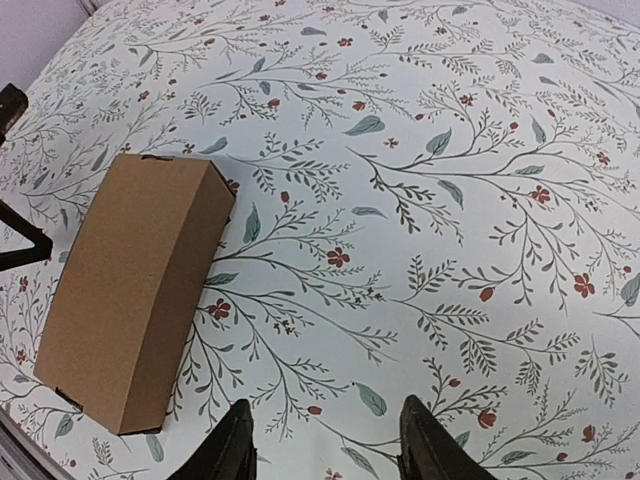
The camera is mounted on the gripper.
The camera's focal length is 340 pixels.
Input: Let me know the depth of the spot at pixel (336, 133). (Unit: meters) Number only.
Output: 0.269
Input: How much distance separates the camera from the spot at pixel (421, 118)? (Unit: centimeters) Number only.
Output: 26.4
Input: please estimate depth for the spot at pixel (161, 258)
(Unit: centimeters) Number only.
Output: 18.7
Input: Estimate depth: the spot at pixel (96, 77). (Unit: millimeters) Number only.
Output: 385
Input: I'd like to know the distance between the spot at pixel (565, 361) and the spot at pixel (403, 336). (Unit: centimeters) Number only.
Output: 11.5
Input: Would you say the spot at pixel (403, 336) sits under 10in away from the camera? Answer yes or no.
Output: Yes.
